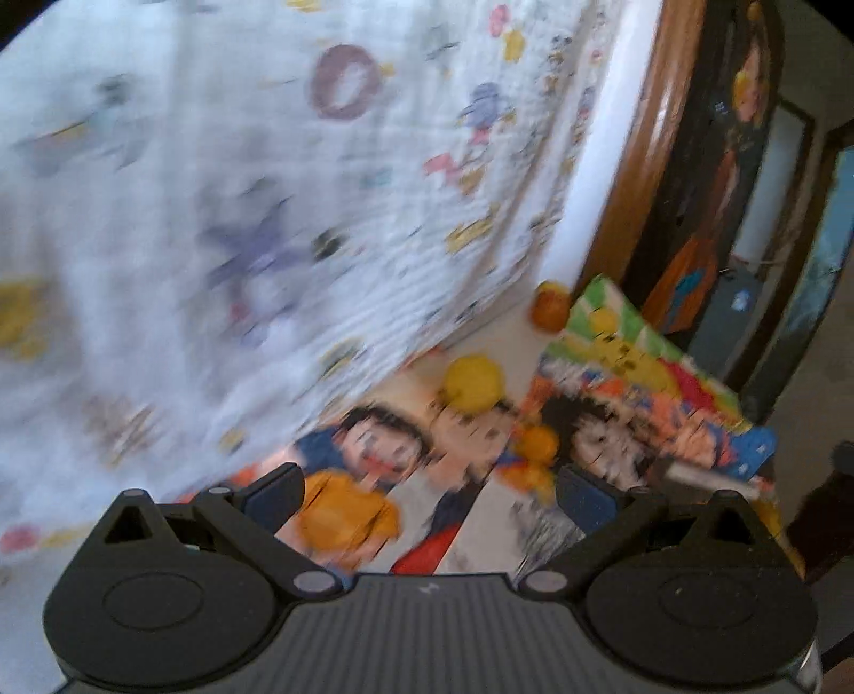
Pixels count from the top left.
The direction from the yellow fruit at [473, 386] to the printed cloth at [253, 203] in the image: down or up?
up
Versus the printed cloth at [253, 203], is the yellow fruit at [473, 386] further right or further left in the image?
right
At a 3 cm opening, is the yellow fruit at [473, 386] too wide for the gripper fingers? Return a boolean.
true
